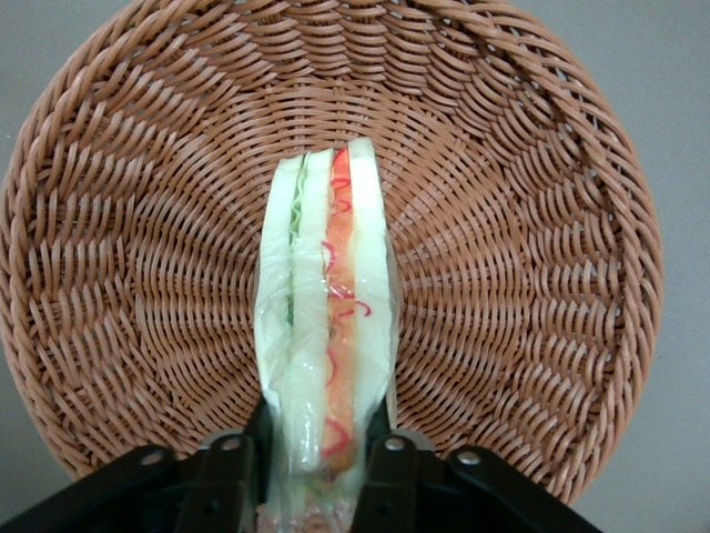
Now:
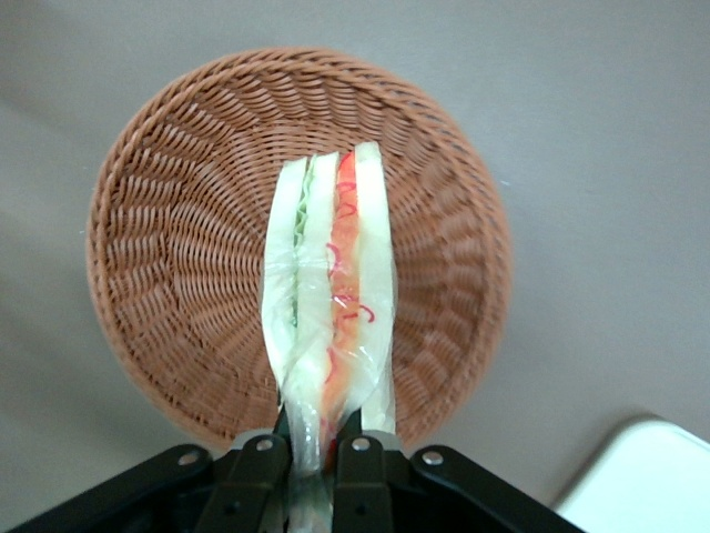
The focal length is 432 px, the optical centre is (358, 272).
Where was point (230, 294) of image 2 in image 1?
[218, 329]
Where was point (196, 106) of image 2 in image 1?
[184, 39]
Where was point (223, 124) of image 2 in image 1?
[222, 78]
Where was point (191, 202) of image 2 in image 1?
[167, 193]
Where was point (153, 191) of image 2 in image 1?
[109, 172]
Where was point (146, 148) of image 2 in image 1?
[100, 101]
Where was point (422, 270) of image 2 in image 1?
[500, 304]
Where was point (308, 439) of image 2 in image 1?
moved
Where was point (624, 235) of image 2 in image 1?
out of view
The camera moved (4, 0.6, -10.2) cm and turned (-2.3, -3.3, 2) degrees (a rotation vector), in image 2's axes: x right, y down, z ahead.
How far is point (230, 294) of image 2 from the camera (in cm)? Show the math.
In image 1: (218, 329)
Lens distortion: small
Without the rotation = (218, 329) rotated by (2.3, 3.3, -2) degrees = (247, 315)
Parallax in y = 315 − 294 = 21 px
Pixels from centre = 315 − 272 = 43 px
Depth = (focal length × move down − pixels from centre × move ahead) ÷ parallax = (432 × 0.6 − 43 × (-10.2)) ÷ 21 = (259.2 − (-438.6)) ÷ 21 = 697.8 ÷ 21 = 33.2 cm
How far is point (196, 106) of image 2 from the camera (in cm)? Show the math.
In image 1: (184, 39)
Lens distortion: small
Without the rotation = (184, 39) rotated by (2.3, 3.3, -2) degrees = (201, 27)
Parallax in y = 27 − 106 = -79 px
Pixels from centre = 27 − 272 = -245 px
Depth = (focal length × move down − pixels from centre × move ahead) ÷ parallax = (432 × 0.6 − (-245) × (-10.2)) ÷ (-79) = (259.2 − 2499) ÷ (-79) = -2239.8 ÷ (-79) = 28.4 cm
